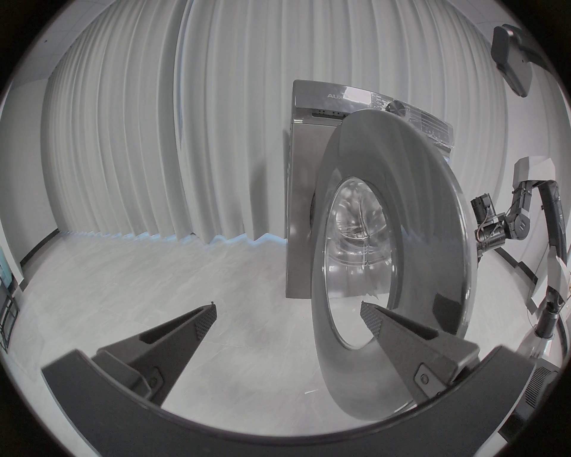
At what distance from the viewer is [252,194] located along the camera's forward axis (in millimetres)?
972

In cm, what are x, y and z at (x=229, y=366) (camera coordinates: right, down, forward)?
(-20.4, 50.3, 42.5)

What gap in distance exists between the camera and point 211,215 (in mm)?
1075

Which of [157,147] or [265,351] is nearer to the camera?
[265,351]

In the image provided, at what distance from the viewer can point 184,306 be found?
0.63 metres

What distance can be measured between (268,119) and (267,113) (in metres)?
0.04

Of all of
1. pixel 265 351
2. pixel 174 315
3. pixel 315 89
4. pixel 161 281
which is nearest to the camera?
pixel 315 89

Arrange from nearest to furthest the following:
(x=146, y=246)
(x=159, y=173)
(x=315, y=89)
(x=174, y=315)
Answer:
1. (x=315, y=89)
2. (x=174, y=315)
3. (x=159, y=173)
4. (x=146, y=246)

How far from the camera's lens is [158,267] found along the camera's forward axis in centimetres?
83.0

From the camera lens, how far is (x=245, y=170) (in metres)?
0.90

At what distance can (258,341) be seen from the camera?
20.74 inches

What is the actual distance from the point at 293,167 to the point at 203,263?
84.0cm

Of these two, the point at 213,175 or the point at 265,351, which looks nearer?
the point at 265,351

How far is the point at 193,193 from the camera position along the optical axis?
913 millimetres

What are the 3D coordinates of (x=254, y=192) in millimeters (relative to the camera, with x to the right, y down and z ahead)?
(-200, -226, 973)

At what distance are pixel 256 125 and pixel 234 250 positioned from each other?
2.689 feet

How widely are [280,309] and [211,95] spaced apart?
1223 millimetres

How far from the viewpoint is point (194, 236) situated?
1.18 meters

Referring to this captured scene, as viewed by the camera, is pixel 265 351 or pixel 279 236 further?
pixel 279 236

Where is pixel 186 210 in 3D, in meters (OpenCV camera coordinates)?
(-0.767, -0.138, 1.068)

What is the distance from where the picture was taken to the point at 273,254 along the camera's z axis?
1.03 meters

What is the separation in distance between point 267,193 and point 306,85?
2.465ft

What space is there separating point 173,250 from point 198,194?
0.48 m
